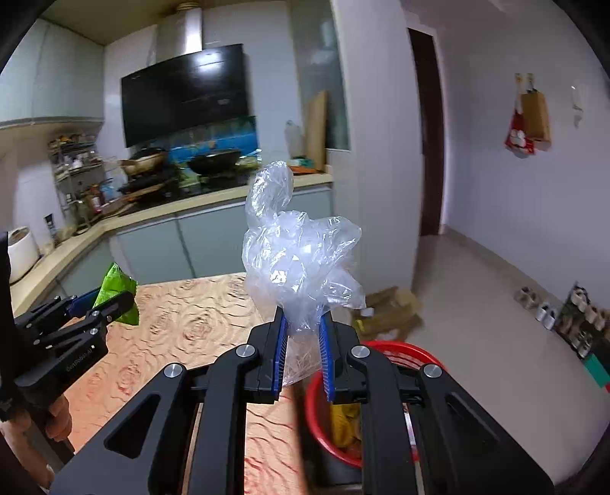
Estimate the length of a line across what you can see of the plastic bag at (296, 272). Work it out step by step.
Physical span ≈ 5.1 cm
Edges: (246, 275), (346, 270)
Span in pixels = √((346 - 246)² + (275 - 270)²) = 100 px
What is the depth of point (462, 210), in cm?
178.6
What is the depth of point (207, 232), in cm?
102.8
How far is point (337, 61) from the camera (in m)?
0.66
